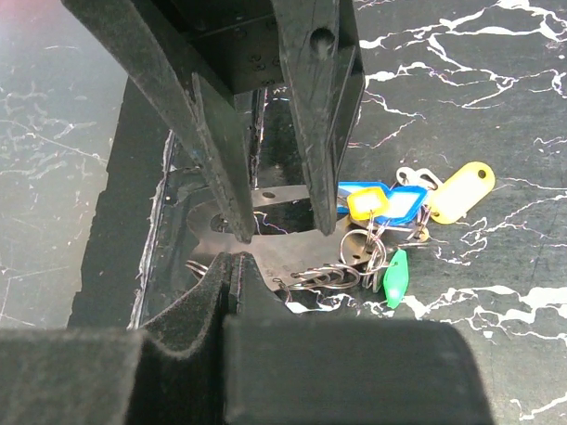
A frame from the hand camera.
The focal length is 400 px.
Prompt: Range to the spot at <186, 398>?
Response: 0.053 m.

Prompt: If I'm looking through this camera, how far away is the spot at <151, 235>?
Response: 0.291 m.

Prompt: For this image, determine the depth of the spot at <184, 179>.
Response: 0.306 m.

Prompt: What's the distance to the spot at <47, 207> from the camera position?
Response: 0.318 m.

Prompt: Tell me how far it is between the spot at <186, 398> and the spot at <151, 235>.
Response: 0.253 m.

